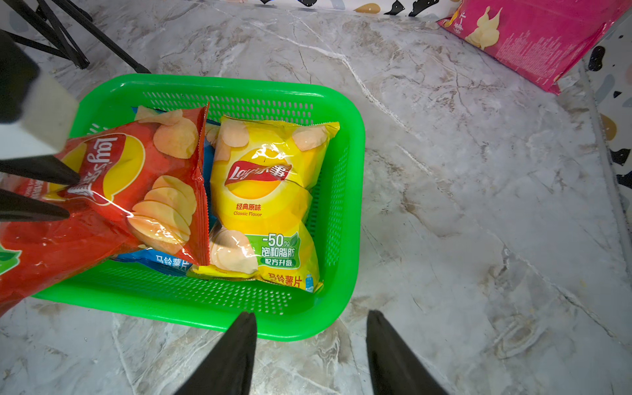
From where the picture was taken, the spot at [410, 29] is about 43.9 cm away.
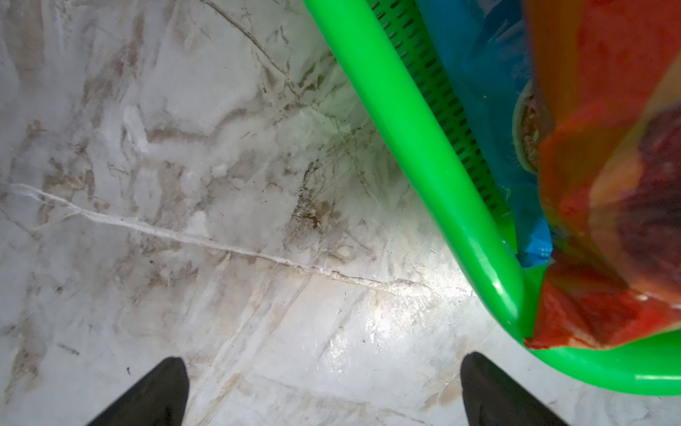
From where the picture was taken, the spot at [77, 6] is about 16.7 cm away.
